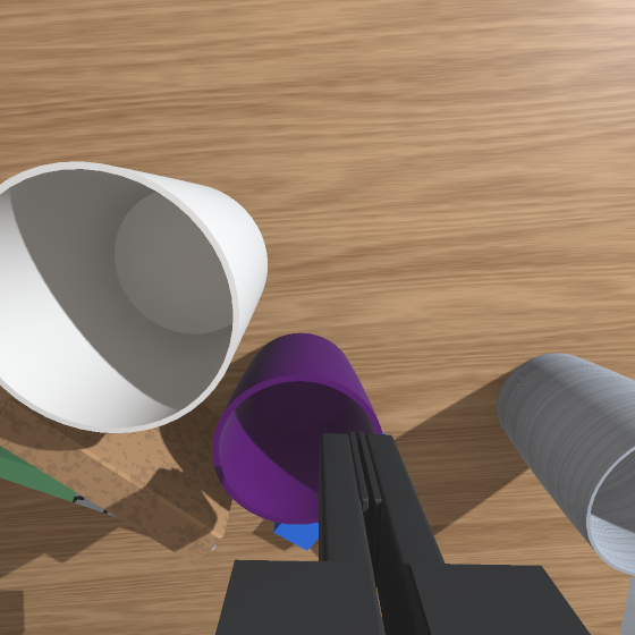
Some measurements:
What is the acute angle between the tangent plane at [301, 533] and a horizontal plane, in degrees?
0°.
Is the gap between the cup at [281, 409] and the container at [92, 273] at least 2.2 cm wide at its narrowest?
No.
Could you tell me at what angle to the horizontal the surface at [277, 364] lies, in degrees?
87°.
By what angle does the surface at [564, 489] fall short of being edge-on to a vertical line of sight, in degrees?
1°.
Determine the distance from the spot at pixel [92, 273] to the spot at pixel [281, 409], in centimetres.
9.0 cm.
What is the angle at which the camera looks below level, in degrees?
74°.
